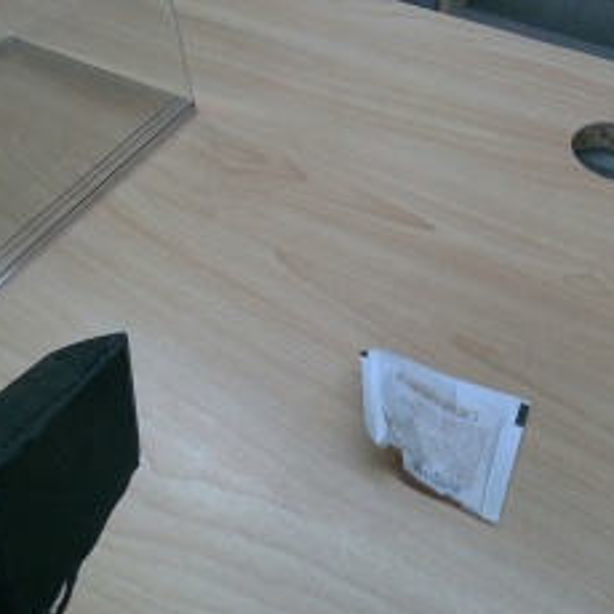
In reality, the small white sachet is 5.9 centimetres wide.
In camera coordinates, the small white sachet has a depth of 21.4 centimetres.
